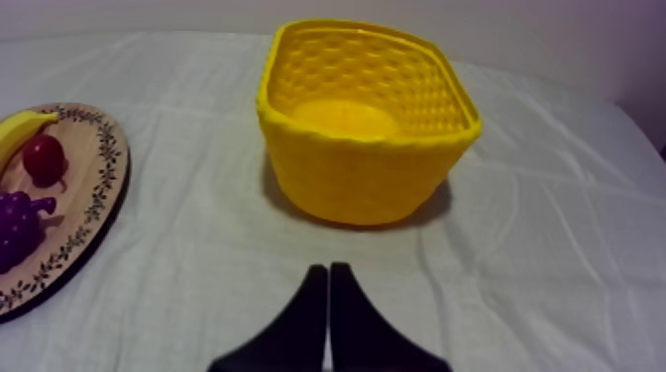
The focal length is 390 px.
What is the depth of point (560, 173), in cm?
44.7
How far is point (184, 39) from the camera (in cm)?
56.3
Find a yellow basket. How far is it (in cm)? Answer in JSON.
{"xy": [371, 122], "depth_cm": 45.6}
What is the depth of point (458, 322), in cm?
28.6
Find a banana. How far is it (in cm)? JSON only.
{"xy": [22, 126], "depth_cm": 33.1}
